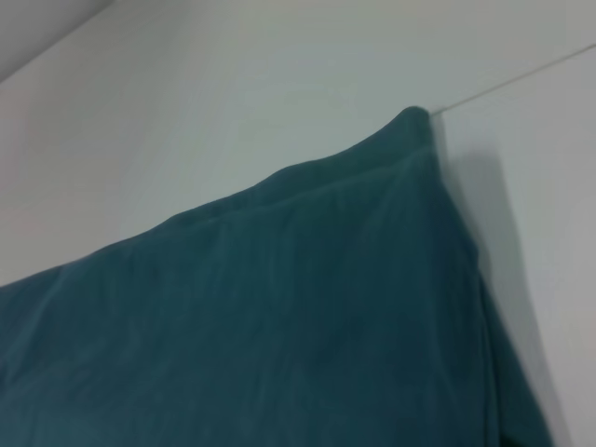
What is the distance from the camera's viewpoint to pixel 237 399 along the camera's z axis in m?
0.30

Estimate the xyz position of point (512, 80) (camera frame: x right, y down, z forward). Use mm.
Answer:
(119, -83, 325)

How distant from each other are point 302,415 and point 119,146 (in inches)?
16.13

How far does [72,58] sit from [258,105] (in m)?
0.56

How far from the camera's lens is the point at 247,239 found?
375 mm

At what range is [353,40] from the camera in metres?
0.45

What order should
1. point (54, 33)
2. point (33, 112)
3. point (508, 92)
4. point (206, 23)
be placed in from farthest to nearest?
point (54, 33)
point (33, 112)
point (206, 23)
point (508, 92)

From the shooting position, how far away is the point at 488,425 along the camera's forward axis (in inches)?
8.63

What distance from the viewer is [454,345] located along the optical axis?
0.24 m

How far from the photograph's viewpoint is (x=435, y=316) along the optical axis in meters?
0.25

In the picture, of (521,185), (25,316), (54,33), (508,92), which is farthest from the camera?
(54,33)

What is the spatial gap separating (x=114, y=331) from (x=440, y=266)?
247mm

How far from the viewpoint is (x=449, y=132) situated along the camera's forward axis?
0.33m

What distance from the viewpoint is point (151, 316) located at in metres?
0.38

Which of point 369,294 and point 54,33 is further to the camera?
point 54,33

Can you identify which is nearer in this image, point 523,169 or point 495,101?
point 523,169

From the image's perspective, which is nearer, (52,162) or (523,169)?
(523,169)

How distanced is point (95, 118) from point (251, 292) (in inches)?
17.07

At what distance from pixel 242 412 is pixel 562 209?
18.4cm

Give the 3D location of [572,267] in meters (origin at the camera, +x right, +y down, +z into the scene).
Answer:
(0.114, 0.018, 0.241)

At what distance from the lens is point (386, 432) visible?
0.783 feet

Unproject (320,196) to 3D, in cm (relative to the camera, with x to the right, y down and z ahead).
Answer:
(1.1, -1.9, 35.6)

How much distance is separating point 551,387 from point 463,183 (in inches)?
4.66
